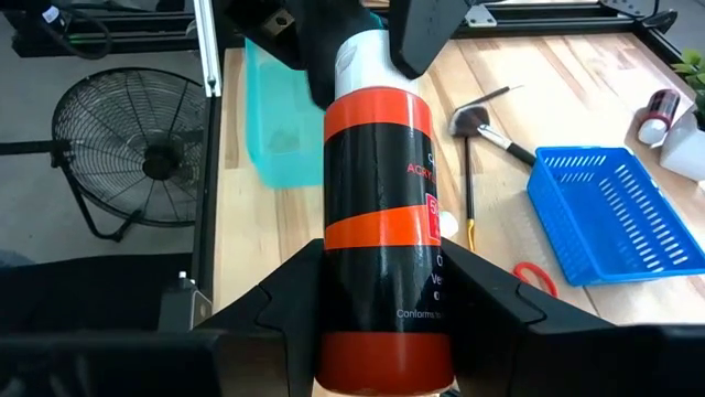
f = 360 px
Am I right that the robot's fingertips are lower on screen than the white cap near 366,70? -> Yes.
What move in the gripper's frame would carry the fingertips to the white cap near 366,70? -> 0.7 cm left / 5.3 cm up / 1.3 cm forward.
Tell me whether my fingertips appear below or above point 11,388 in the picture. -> Above.
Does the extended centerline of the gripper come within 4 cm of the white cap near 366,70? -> No.
